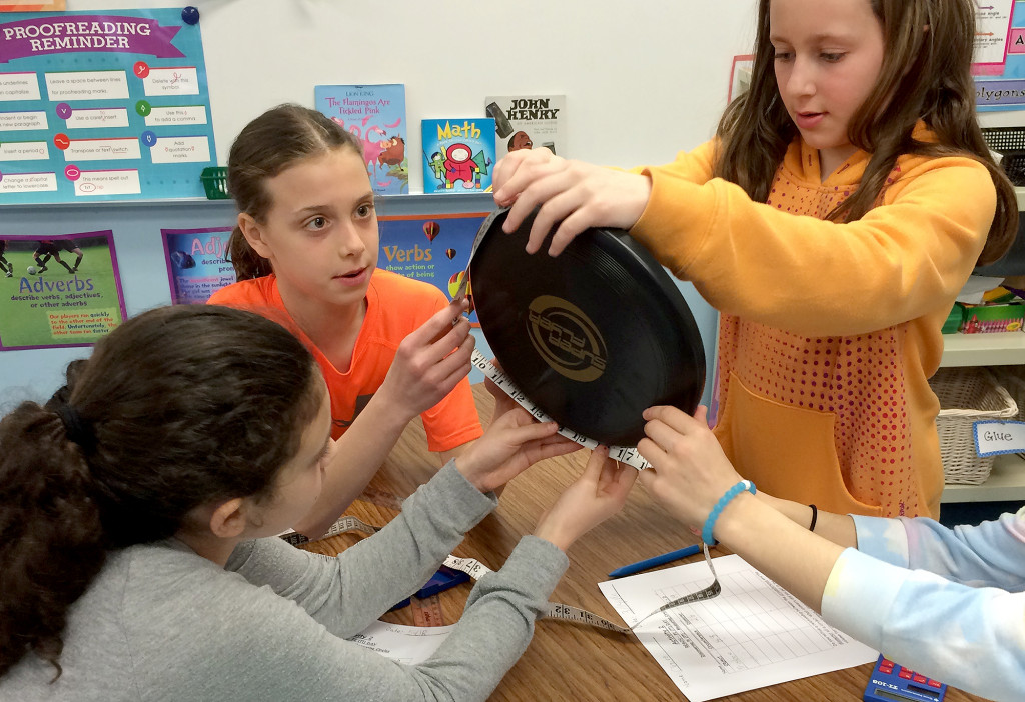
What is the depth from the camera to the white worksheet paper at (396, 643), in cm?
95.5
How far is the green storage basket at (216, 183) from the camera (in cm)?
235.4
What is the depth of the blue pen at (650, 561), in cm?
108.2
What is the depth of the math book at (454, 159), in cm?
241.6
